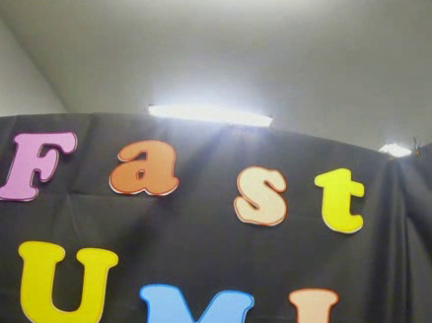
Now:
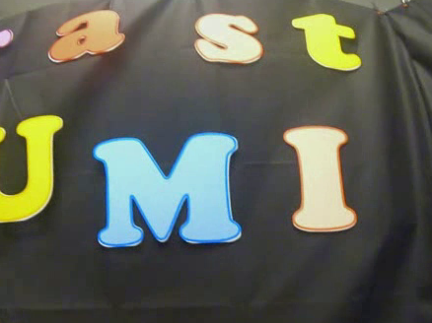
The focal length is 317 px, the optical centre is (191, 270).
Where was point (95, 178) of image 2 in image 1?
[138, 314]
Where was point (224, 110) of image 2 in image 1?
[247, 268]
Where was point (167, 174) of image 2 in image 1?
[196, 321]
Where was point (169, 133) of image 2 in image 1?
[202, 286]
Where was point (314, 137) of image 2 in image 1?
[312, 298]
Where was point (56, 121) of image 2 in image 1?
[113, 258]
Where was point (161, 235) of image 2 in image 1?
out of view
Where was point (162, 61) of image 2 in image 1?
[205, 212]
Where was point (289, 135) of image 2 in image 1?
[293, 296]
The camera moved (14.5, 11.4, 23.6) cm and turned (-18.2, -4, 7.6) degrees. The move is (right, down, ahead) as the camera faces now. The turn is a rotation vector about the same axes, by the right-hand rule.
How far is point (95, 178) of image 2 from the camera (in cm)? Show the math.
Match in image 1: (138, 314)
Lens distortion: too large to triangulate
Depth ~ 72.9 cm
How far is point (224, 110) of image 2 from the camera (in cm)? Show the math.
Match in image 1: (247, 268)
Lens distortion: too large to triangulate
Depth ~ 69.7 cm
